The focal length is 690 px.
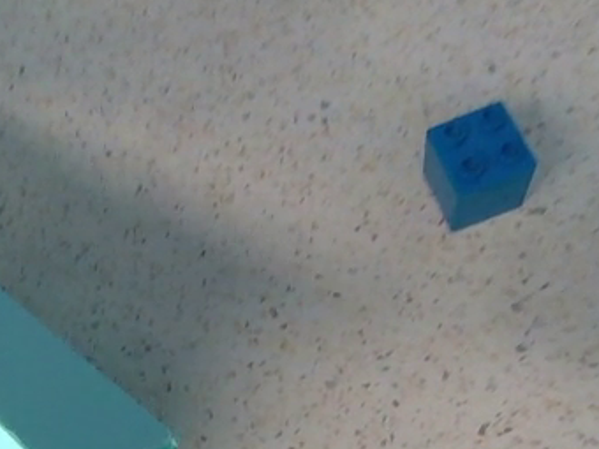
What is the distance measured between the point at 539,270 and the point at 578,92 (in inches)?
3.43

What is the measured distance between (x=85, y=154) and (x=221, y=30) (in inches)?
3.75

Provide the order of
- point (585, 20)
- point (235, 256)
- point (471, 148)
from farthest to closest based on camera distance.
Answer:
point (585, 20) > point (235, 256) > point (471, 148)

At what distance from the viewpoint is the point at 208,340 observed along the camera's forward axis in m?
0.300

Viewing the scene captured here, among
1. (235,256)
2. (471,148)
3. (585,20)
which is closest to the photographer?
(471,148)

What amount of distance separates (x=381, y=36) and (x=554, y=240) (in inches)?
5.14

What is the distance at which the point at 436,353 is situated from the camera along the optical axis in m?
0.286

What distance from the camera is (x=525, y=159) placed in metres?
0.274

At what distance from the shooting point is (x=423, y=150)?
32.5 cm

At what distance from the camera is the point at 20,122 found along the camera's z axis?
363 millimetres

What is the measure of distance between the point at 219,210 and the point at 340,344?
86mm

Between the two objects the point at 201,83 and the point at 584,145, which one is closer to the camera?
the point at 584,145

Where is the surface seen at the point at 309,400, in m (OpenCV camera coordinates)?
(0.004, 0.074, 0.284)

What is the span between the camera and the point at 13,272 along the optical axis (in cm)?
32.7

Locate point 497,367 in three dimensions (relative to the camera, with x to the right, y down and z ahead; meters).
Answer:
(0.079, 0.058, 0.281)

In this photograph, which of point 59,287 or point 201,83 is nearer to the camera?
point 59,287

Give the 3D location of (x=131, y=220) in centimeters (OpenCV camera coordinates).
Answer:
(-8.1, -0.2, 33.0)

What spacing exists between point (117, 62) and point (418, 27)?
0.509ft

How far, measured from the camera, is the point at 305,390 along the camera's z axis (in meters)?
0.286

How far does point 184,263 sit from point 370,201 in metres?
0.090

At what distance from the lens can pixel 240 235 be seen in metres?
0.320

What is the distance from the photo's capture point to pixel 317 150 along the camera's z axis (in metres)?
0.332

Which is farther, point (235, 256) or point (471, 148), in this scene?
point (235, 256)
